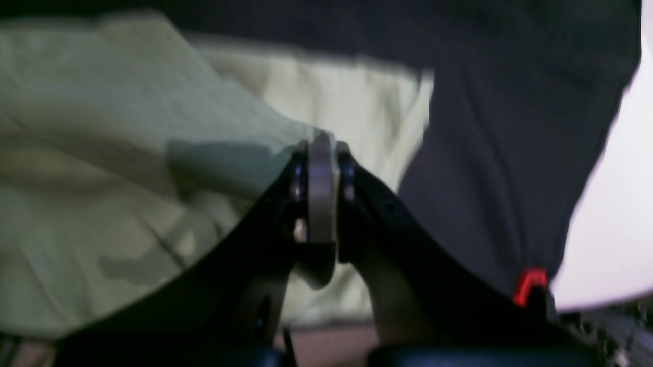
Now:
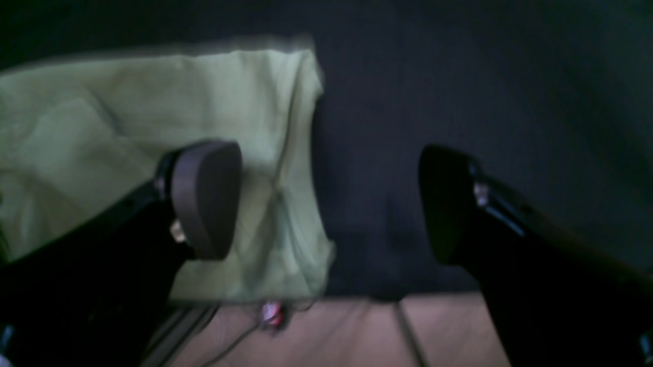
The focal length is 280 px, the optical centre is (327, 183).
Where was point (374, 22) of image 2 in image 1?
[347, 49]
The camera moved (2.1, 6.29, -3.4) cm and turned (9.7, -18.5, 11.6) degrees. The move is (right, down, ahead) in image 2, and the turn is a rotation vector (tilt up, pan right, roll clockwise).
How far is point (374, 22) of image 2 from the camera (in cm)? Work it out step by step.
Match in image 1: (347, 49)
Lens distortion: small
Corrected for the turn = (347, 49) rotated by (-9.7, 18.5, -11.6) degrees = (415, 87)
Parallax in y = 87 - 22 = 65 px
Pixels from centre = 87 - 183 = -96 px
Depth = (focal length × move down - pixels from centre × move ahead) / parallax = (280 × 6.29 - (-96) × (-3.4)) / 65 = (1761.2 - 326.4) / 65 = 1434.8 / 65 = 22.1 cm
